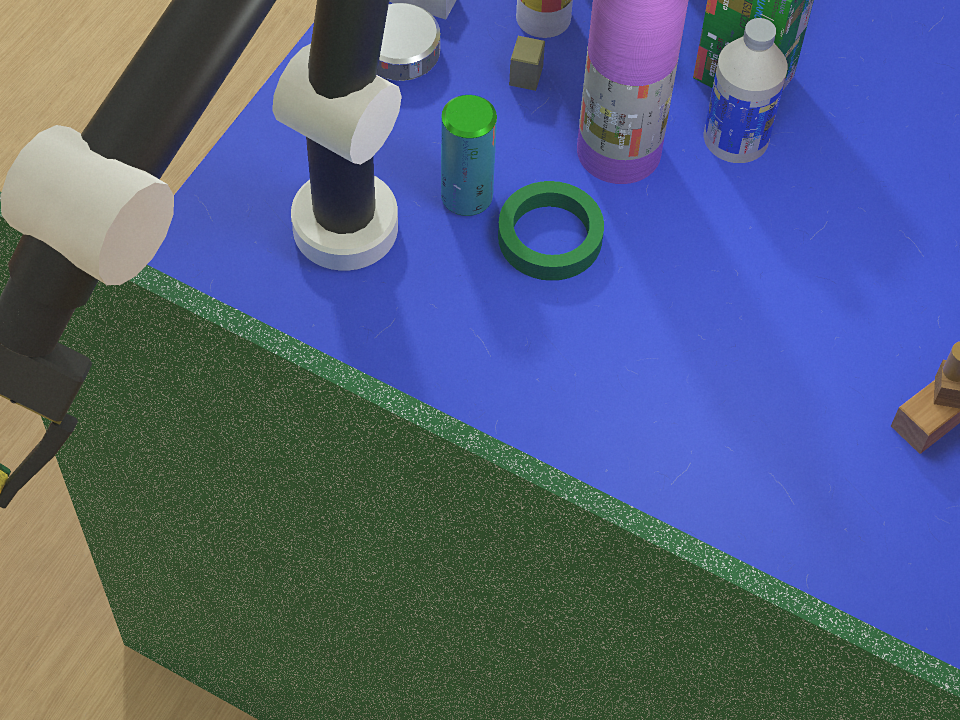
A string stretched from the spot at pixel x=638, y=85 to the bottle at pixel x=746, y=94 would measure thirteen centimetres.
The 3D distance between the can at pixel x=468, y=154 and the spot at pixel x=821, y=48 comes to forty-six centimetres.
Measured from the camera, the farther of the can at pixel x=468, y=154 and the spot at pixel x=57, y=198 is the can at pixel x=468, y=154.
The camera sees the bottle at pixel x=746, y=94 at a depth of one hundred eighty-one centimetres.
Of the spot at pixel x=821, y=48 and the spot at pixel x=326, y=545, the camera is closer to the spot at pixel x=326, y=545.
The camera's distance to the spot at pixel x=638, y=85 is greater than its distance to the spot at pixel x=370, y=389 by thirty-two centimetres.
The z-distance from the camera to the spot at pixel x=66, y=675 is two hundred thirty-two centimetres.
